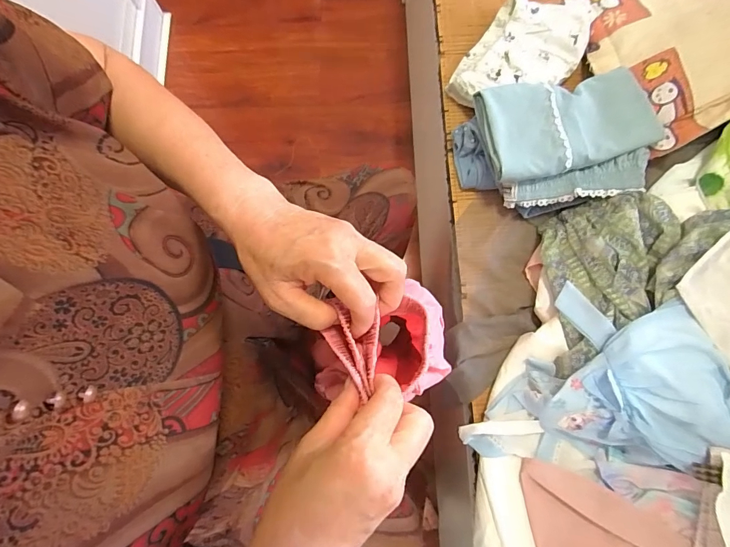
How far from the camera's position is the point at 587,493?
54.3cm

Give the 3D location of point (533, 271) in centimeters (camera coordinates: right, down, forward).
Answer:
(27.8, -0.3, 63.2)

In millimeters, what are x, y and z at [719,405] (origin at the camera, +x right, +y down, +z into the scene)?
(439, 163, 474)

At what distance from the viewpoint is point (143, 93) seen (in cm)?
30.6

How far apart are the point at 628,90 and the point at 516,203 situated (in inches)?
10.12

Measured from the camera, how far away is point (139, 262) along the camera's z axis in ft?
0.787

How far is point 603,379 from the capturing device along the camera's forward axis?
19.95 inches

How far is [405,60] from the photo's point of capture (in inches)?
49.24

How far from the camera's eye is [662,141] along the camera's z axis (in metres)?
0.589

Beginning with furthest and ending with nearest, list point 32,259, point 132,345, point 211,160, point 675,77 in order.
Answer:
point 675,77
point 211,160
point 132,345
point 32,259

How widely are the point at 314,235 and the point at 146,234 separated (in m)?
0.110

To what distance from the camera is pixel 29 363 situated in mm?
197

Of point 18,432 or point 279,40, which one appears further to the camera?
point 279,40

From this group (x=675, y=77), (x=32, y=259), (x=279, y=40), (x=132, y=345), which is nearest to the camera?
(x=32, y=259)

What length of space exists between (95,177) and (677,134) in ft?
2.452

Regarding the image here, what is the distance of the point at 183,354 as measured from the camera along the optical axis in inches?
10.42

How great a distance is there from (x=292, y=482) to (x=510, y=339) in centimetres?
48.5

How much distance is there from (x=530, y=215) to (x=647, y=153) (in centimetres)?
18.5

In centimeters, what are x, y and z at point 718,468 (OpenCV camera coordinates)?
(43.5, 24.1, 47.2)

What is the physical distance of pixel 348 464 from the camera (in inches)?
8.27

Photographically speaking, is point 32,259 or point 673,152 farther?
point 673,152

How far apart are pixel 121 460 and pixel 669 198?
0.726 m

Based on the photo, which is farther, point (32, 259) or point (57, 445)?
point (57, 445)
